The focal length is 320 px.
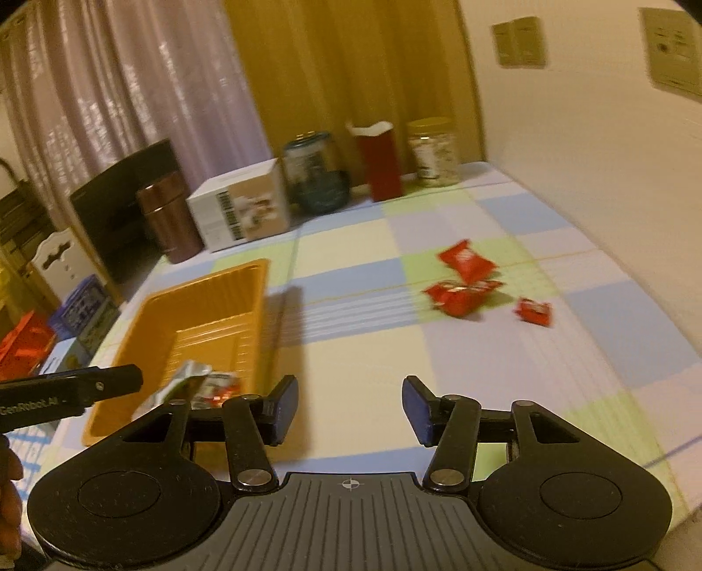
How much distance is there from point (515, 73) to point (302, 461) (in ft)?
2.184

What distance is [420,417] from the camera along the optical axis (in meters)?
0.103

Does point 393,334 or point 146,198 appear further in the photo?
point 146,198

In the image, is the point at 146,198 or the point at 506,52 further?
the point at 146,198

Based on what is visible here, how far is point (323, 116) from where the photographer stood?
646mm

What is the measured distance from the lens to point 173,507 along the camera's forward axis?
4.4cm

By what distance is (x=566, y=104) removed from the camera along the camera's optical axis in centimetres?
33.3

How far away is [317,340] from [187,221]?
483 mm

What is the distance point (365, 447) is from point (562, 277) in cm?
30.6

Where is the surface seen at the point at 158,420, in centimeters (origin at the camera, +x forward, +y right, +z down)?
(7.5, -5.2, 3.1)

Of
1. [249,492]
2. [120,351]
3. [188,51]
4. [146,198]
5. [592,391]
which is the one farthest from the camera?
[188,51]

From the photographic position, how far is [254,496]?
0.169 ft

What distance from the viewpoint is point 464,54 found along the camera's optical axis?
1.809 feet

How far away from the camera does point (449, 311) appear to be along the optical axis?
34.3cm

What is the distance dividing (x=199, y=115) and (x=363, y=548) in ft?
5.692

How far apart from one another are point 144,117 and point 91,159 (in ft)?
1.412

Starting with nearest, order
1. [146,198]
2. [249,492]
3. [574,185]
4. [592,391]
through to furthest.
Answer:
[249,492], [592,391], [574,185], [146,198]

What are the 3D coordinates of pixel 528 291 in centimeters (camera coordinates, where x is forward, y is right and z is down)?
(34.5, 21.0, -1.5)

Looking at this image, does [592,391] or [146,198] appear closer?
[592,391]

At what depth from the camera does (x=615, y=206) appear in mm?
309

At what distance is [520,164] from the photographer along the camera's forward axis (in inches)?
21.84

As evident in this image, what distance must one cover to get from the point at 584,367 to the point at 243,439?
0.991 feet

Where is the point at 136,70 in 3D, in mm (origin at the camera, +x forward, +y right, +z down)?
(1071, -1069, -1172)
